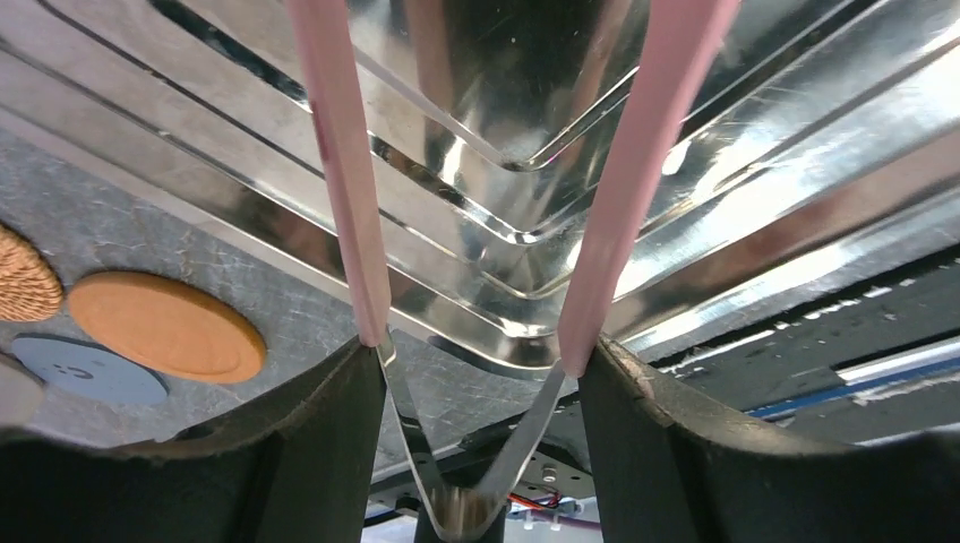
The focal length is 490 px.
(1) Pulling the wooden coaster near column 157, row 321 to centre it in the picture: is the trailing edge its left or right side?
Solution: Left.
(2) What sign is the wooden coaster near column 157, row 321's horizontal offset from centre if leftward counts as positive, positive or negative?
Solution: Positive.
